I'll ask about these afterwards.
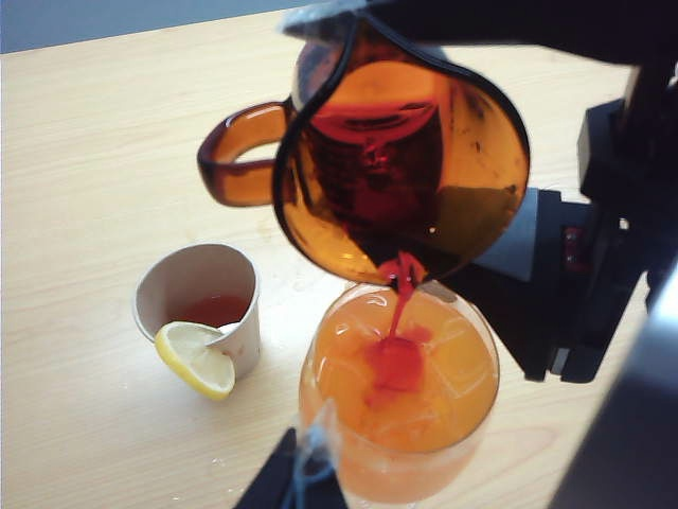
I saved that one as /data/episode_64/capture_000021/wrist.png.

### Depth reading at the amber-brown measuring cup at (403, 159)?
12.4 centimeters.

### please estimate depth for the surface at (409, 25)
10.0 centimeters.

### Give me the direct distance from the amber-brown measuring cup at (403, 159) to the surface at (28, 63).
62.0 centimeters.

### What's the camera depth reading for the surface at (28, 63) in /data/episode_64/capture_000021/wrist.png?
56.3 centimeters.

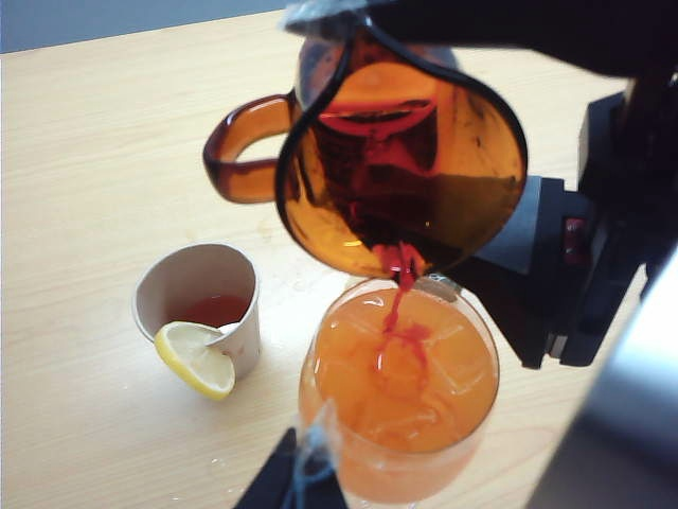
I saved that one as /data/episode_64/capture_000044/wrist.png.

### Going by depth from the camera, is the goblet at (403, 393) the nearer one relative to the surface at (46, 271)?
Yes.

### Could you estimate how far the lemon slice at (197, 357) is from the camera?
26.8 centimeters.

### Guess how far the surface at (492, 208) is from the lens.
11.9 centimeters.

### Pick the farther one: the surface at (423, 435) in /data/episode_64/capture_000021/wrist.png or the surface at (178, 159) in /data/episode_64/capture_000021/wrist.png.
The surface at (178, 159) in /data/episode_64/capture_000021/wrist.png.

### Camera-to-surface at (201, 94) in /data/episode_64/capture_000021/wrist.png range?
53.6 centimeters.

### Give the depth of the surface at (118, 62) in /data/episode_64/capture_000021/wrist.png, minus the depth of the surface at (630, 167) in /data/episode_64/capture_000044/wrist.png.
45.9 centimeters.

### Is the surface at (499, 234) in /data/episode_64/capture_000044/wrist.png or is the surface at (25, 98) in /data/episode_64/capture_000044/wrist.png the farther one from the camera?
The surface at (25, 98) in /data/episode_64/capture_000044/wrist.png.

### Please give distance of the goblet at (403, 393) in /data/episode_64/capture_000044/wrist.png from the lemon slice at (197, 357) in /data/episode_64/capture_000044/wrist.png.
14.7 centimeters.

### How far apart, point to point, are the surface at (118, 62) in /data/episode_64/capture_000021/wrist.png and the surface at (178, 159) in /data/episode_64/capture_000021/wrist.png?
18.3 centimeters.

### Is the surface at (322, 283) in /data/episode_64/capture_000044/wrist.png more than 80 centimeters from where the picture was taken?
No.

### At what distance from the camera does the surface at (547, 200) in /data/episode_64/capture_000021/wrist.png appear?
15.7 centimeters.

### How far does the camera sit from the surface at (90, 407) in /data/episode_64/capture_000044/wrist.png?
34.8 centimeters.

